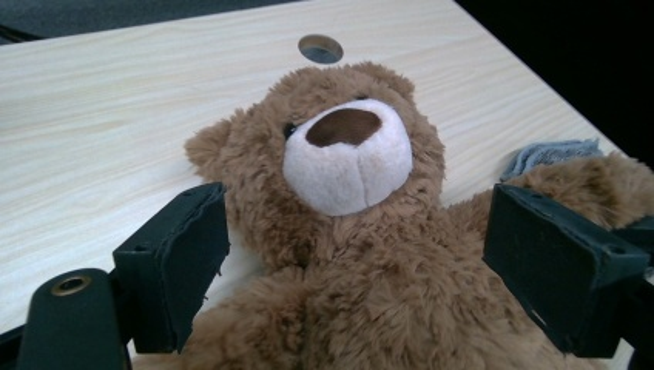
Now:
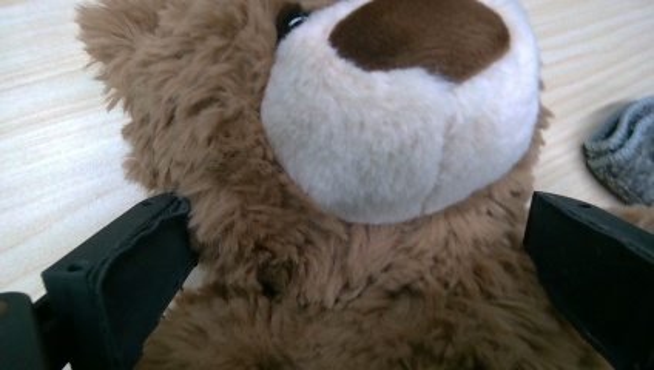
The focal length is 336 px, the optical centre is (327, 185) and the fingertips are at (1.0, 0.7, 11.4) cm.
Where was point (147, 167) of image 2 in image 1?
[233, 208]
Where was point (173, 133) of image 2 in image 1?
[244, 189]
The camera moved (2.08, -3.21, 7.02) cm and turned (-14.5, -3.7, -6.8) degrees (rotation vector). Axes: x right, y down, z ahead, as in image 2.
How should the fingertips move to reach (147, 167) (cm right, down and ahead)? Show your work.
Match in image 1: (233, 208)
Lens distortion: small
Without the rotation = (233, 208) rotated by (14.5, 3.7, 6.8) degrees = (258, 113)
Parallax in x = 258 - 147 = 111 px
Pixels from centre = 258 - 327 = -69 px
Depth = (focal length · move right - pixels from centre · move ahead) / parallax = (336 · 2.08 - (-69) · 7.02) / 111 = (698.88 - (-484.38)) / 111 = 1183.26 / 111 = 10.7 cm
Right of the camera = (x - centre x) · depth / focal length = (147 - 327) · 10.7 / 336 = -5.7 cm
Down from the camera = (y - centre y) · depth / focal length = (167 - 185) · 10.7 / 336 = -0.6 cm
Offset = (right, down, depth) - fingertips = (-5.7, -0.6, 10.7) - (1.0, 0.7, 11.4) = (-6.7, -1.3, -0.7) cm
Between the fingers? no
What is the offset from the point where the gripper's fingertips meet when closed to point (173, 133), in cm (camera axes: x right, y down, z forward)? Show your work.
Match in image 1: (244, 189)
Lens distortion: small
Without the rotation = (244, 189) rotated by (14.5, 3.7, 6.8) degrees = (270, 94)
Parallax in x = 270 - 173 = 97 px
Pixels from centre = 270 - 327 = -57 px
Depth = (focal length · move right - pixels from centre · move ahead) / parallax = (336 · 2.08 - (-57) · 7.02) / 97 = (698.88 - (-400.14)) / 97 = 1099.02 / 97 = 11.3 cm
Right of the camera = (x - centre x) · depth / focal length = (173 - 327) · 11.3 / 336 = -5.2 cm
Down from the camera = (y - centre y) · depth / focal length = (133 - 185) · 11.3 / 336 = -1.7 cm
Offset = (right, down, depth) - fingertips = (-5.2, -1.7, 11.3) - (1.0, 0.7, 11.4) = (-6.2, -2.4, -0.1) cm
Between the fingers? no
